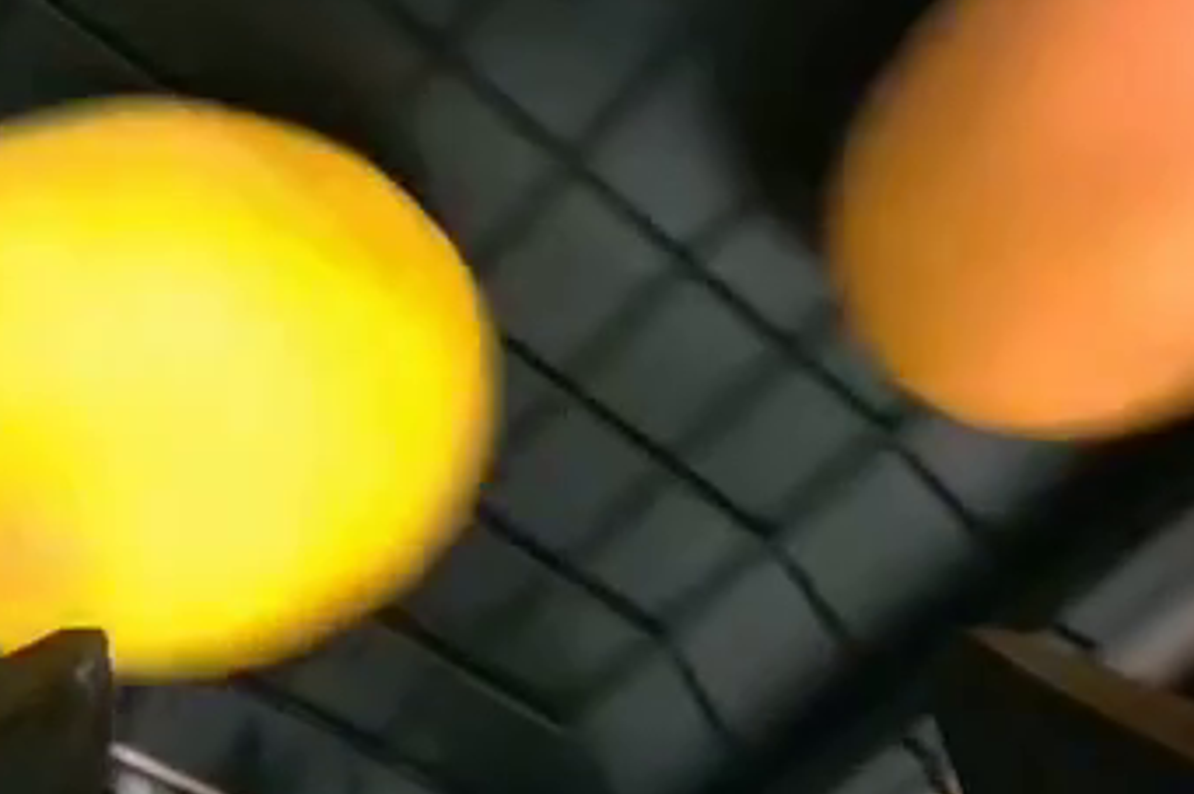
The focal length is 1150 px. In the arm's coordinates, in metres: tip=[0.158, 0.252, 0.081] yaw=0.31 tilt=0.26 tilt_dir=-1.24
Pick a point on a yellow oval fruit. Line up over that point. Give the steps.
Yellow oval fruit: at (113, 376)
Where the gripper would land: (525, 290)
Offset right in the picture ≈ -0.050 m
Offset up in the picture ≈ 0.016 m, ignoring height (the point only appears below the landing spot because of the viewpoint)
Picture right, in the arm's axes = (cos(yaw), sin(yaw)) = (cos(0.31), sin(0.31)) = (0.952, 0.305)
Picture up, in the arm's axes = (-sin(yaw), cos(yaw)) = (-0.305, 0.952)
Move = offset right · picture right + offset up · picture up = -0.050 · (0.952, 0.305) + 0.016 · (-0.305, 0.952) = (-0.052, 0.000) m
Target = tip + move = (0.158, 0.252) + (-0.052, 0.000) = (0.106, 0.252) m
Length of the move = √((-0.052)² + 0.000²) = 0.052 m
Already lined up (within 0.02 m)? 0.052 ≥ 0.02, so no
